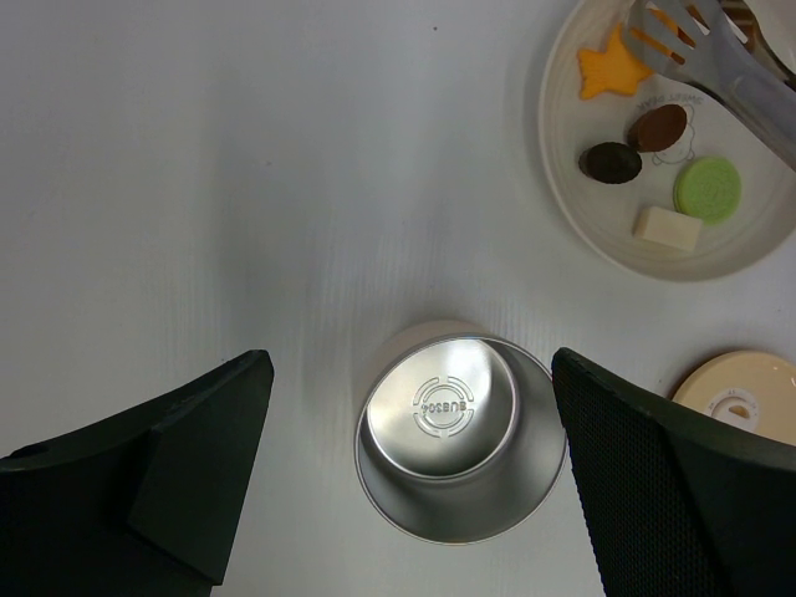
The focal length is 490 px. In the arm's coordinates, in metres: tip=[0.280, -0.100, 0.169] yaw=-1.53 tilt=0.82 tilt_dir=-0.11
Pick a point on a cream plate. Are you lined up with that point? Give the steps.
Cream plate: at (601, 210)
Spot straight below the gripper: (373, 314)
Error right in the picture ~ 0.146 m
Error up in the picture ~ 0.064 m
Picture right, in the arm's axes = (cos(yaw), sin(yaw)) = (cos(-1.53), sin(-1.53)) = (0.041, -0.999)
Picture up, in the arm's axes = (-sin(yaw), cos(yaw)) = (0.999, 0.041)
Move = error right * picture right + error up * picture up = 0.146 * (0.041, -0.999) + 0.064 * (0.999, 0.041) = (0.070, -0.143) m
Goal = tip + move = (0.280, -0.100) + (0.070, -0.143) = (0.350, -0.243) m
Length of the move = sqrt(0.070**2 + (-0.143)**2) = 0.159 m
Lined up (within 0.02 m)? 0.159 >= 0.02, so no
